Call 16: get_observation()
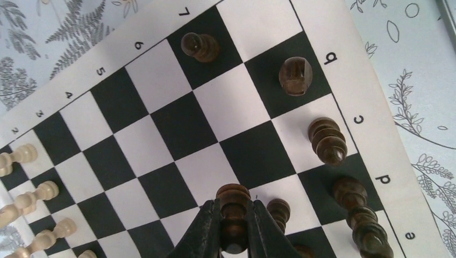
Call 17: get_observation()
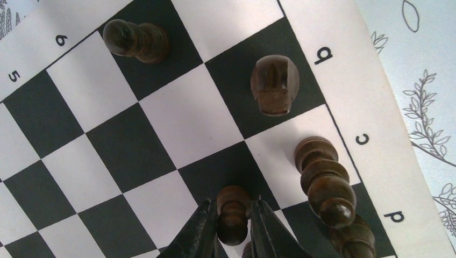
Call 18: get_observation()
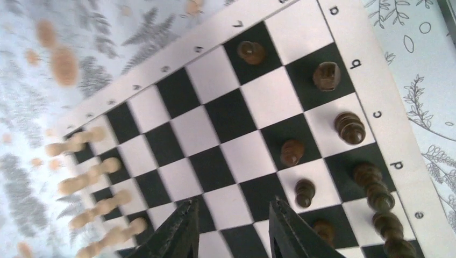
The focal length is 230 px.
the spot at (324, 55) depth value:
6.3 in
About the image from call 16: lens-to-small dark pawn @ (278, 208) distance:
5.7 in
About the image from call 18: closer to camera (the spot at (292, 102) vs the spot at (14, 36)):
The spot at (292, 102)
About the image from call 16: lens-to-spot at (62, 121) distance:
7.3 in
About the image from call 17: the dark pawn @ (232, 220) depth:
3.4 in
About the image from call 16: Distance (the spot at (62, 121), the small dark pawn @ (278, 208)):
7.0 in
